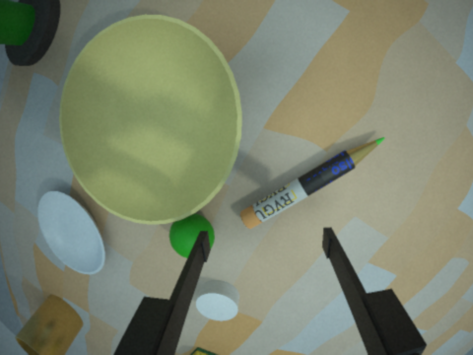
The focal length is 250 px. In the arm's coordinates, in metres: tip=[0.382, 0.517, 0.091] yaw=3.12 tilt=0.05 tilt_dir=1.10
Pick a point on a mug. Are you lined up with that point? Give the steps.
Mug: at (50, 328)
Going straight down, the gripper lands at: (266, 212)
Offset right in the image ≈ -0.325 m
Offset up in the image ≈ -0.187 m
Image right, in the arm's axes = (cos(yaw), sin(yaw)) = (cos(3.12), sin(3.12)) = (-1.000, 0.022)
Image up, in the arm's axes = (-sin(yaw), cos(yaw)) = (-0.022, -1.000)
Move = offset right × image right + offset up × image up = -0.325 × (-1.000, 0.022) + (-0.187) × (-0.022, -1.000) = (0.329, 0.180) m
New position = tip + move = (0.382, 0.517) + (0.329, 0.180) = (0.711, 0.697) m
Distance to move = √(0.329² + 0.180²) = 0.375 m
Lined up (within 0.02 m)? 0.375 ≥ 0.02, so no
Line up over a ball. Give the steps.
Ball: at (188, 233)
Going straight down, the gripper lands at: (266, 212)
Offset right in the image ≈ -0.061 m
Offset up in the image ≈ -0.009 m
Image right, in the arm's axes = (cos(yaw), sin(yaw)) = (cos(3.12), sin(3.12)) = (-1.000, 0.022)
Image up, in the arm's axes = (-sin(yaw), cos(yaw)) = (-0.022, -1.000)
Move = offset right × image right + offset up × image up = -0.061 × (-1.000, 0.022) + (-0.009) × (-0.022, -1.000) = (0.061, 0.008) m
New position = tip + move = (0.382, 0.517) + (0.061, 0.008) = (0.443, 0.525) m
Distance to move = √(0.061² + 0.008²) = 0.062 m
Lined up before the move (within 0.02 m)? 0.062 ≥ 0.02, so no
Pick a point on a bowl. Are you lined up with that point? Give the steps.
Bowl: at (151, 119)
Going straight down, the gripper lands at: (266, 212)
Offset right in the image ≈ -0.094 m
Offset up in the image ≈ 0.077 m
Image right, in the arm's axes = (cos(yaw), sin(yaw)) = (cos(3.12), sin(3.12)) = (-1.000, 0.022)
Image up, in the arm's axes = (-sin(yaw), cos(yaw)) = (-0.022, -1.000)
Move = offset right × image right + offset up × image up = -0.094 × (-1.000, 0.022) + 0.077 × (-0.022, -1.000) = (0.092, -0.079) m
New position = tip + move = (0.382, 0.517) + (0.092, -0.079) = (0.474, 0.438) m
Distance to move = √(0.092² + (-0.079)²) = 0.121 m
Lined up (within 0.02 m)? 0.121 ≥ 0.02, so no
